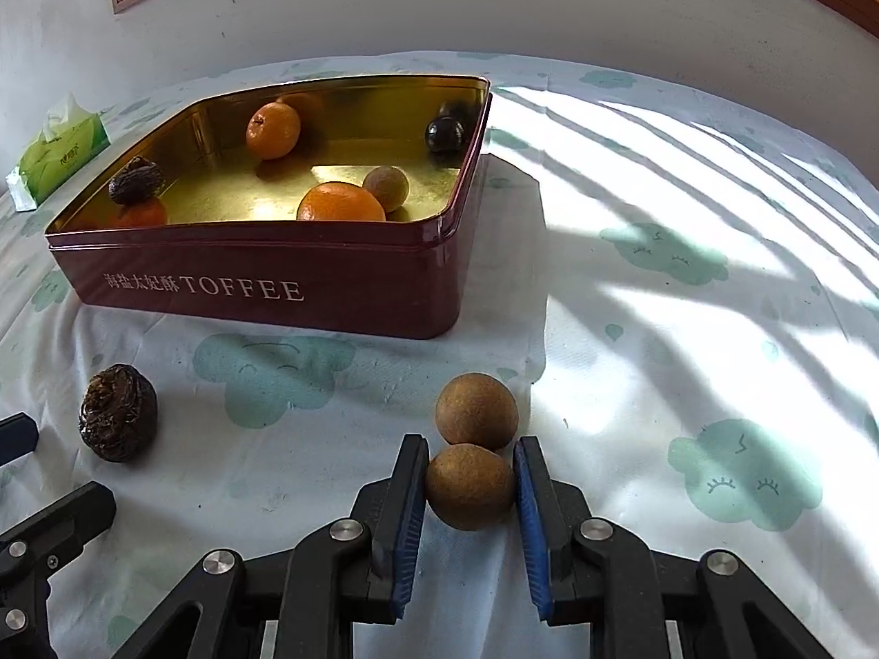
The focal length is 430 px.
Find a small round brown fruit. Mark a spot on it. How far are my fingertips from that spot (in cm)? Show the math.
Where the fingertips would meet: at (474, 458), depth ≈ 12.9 cm
Small round brown fruit: at (467, 484), depth ≈ 10.2 cm
Forward = object depth − fingertip depth = 10.2 − 12.9 = -2.7 cm
Right of the fingertips ≈ -0.2 cm
Down from the fingertips ≈ -0.1 cm
Distance = √(forward² + right² + down²) = √((-2.7)² + (-0.2)² + (-0.1)²) = 2.7 cm
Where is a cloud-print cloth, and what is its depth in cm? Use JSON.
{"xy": [724, 342], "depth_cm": 16.1}
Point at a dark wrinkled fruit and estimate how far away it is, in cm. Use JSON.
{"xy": [119, 416], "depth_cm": 11.1}
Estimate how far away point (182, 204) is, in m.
0.230
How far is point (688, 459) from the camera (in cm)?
12.7
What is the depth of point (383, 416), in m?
0.137
